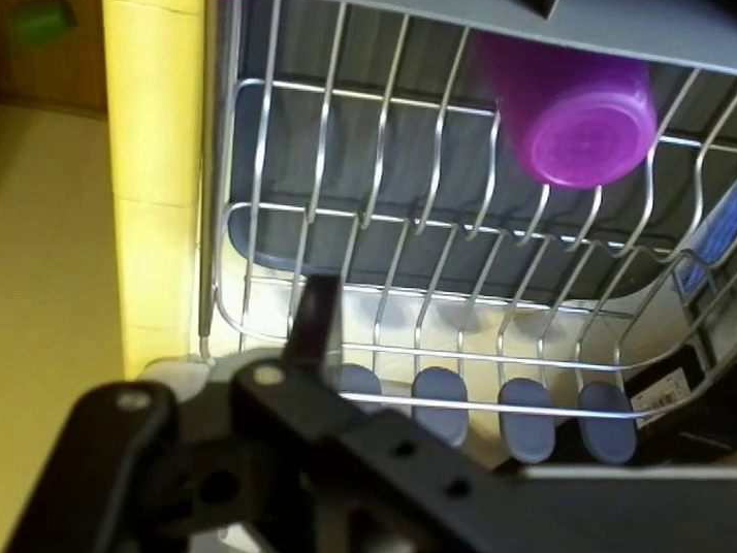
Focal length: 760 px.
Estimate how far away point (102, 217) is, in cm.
136.7
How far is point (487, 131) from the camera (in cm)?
41.5
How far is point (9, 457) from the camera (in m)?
1.081
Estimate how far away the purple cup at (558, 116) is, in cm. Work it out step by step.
Real size ≈ 6.5 cm
Endpoints: (497, 105), (656, 134)
Size in pixels = √((656 - 497)² + (134 - 105)²) = 162 px
Depth = focal length · real size / size in pixels = 760 · 6.5 / 162 = 30.5 cm
